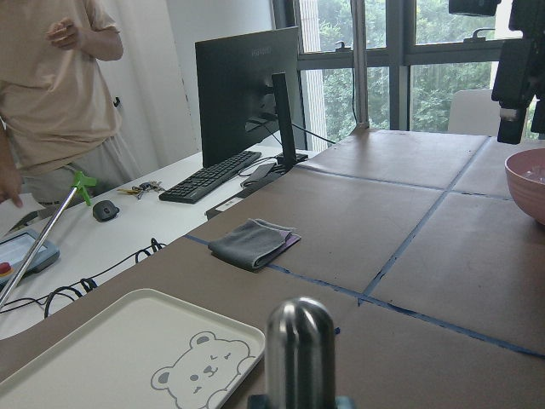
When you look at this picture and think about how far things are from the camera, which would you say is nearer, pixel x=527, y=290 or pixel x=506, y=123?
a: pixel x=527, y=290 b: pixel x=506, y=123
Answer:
b
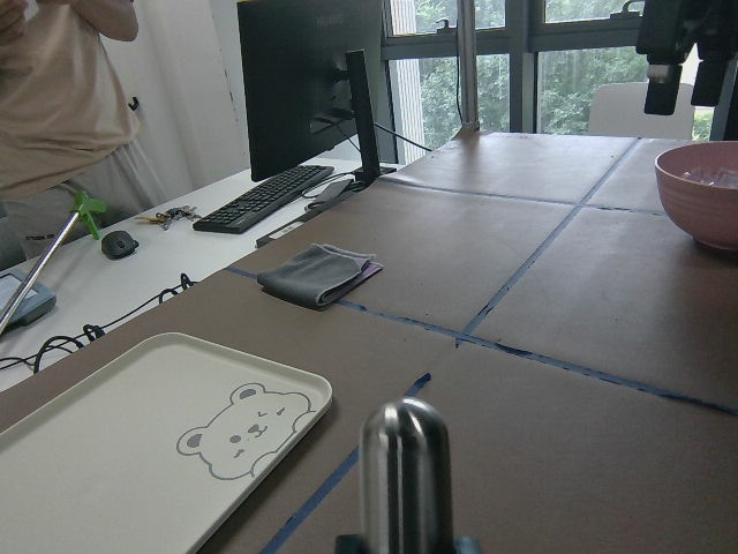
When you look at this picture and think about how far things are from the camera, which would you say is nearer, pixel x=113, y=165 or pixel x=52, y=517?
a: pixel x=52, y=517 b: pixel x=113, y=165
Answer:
a
